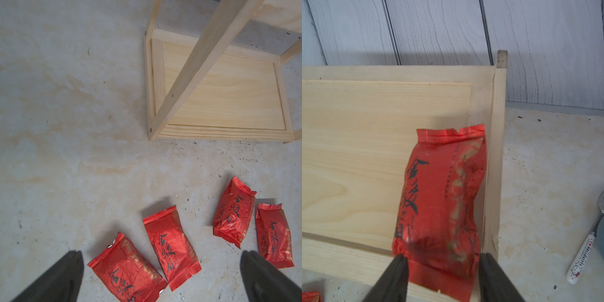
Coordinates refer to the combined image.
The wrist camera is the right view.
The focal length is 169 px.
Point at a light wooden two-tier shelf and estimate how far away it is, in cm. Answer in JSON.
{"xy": [323, 157], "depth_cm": 16.4}
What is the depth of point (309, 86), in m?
0.195
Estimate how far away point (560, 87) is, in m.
0.341
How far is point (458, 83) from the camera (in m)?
0.162
